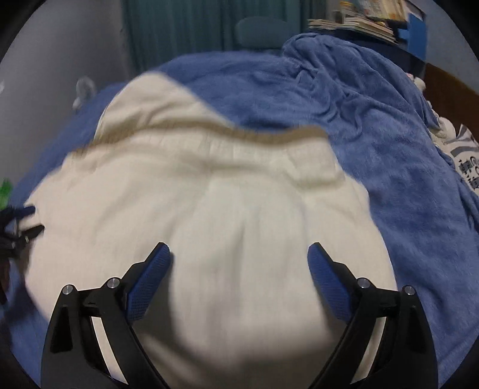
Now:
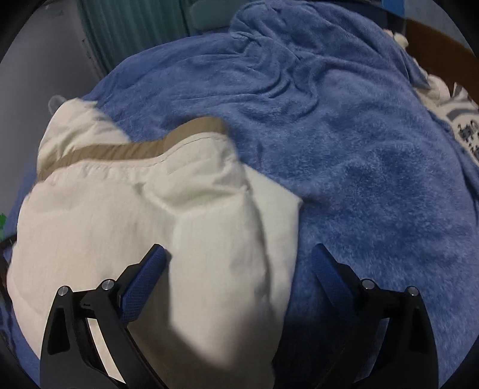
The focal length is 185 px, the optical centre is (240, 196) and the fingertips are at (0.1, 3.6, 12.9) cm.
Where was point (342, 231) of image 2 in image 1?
[389, 215]
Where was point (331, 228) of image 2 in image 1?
[382, 213]
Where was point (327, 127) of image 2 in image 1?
[374, 151]
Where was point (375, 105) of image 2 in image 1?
[404, 140]
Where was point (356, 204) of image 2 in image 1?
[396, 200]
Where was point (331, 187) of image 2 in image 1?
[383, 187]
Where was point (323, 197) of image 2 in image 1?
[379, 192]
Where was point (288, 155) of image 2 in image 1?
[352, 166]
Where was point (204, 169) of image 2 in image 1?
[325, 162]
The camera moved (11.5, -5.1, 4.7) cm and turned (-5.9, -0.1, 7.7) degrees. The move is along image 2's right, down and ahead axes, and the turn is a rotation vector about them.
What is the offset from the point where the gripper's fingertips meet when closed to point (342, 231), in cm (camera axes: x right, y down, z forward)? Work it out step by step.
Match in image 1: (389, 215)
Lens distortion: too large to triangulate
Depth ≈ 14.2 cm
Right of the camera ≈ 8.9 cm
Down from the camera ≈ 3.0 cm
Offset = (right, down, depth) - fingertips = (8.9, 3.0, 14.2) - (0.1, 3.6, 12.9) = (8.8, -0.6, 1.3) cm
Would the fingertips close on that exact spot? no
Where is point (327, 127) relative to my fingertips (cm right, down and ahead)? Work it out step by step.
Match in image 1: (374, 151)
Lens distortion: too large to triangulate
Depth ≈ 19.3 cm
Right of the camera ≈ 10.4 cm
Down from the camera ≈ -8.3 cm
Offset = (right, down, depth) - fingertips = (10.4, -8.3, 19.3) - (0.1, 3.6, 12.9) = (10.3, -11.9, 6.4) cm
Would the fingertips close on that exact spot? no
